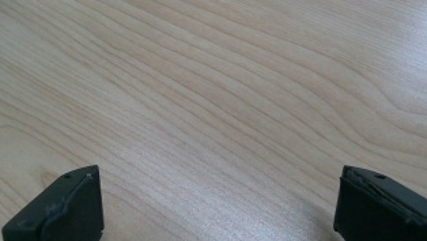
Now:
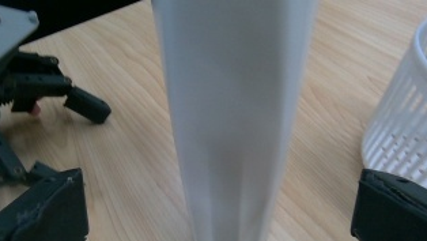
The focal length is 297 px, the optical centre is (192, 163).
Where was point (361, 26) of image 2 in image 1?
out of view
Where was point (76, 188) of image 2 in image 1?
on the gripper
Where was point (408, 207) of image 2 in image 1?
on the gripper
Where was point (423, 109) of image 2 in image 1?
out of view
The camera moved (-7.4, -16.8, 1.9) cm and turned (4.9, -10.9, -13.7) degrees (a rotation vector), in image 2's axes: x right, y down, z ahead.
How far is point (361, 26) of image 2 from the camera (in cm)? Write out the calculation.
Match in image 1: out of view, so can't triangulate
Depth by eye: about 34.7 cm
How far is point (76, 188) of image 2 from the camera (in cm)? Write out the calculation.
Match in image 1: it moves with the camera, so can't triangulate
Depth by eye: about 8.3 cm
